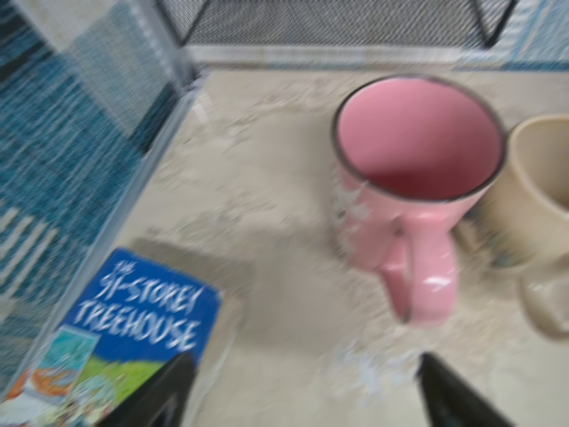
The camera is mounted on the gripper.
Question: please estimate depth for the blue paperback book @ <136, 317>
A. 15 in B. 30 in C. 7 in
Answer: C. 7 in

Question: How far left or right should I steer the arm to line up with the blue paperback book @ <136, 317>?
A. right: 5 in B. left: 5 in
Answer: B. left: 5 in

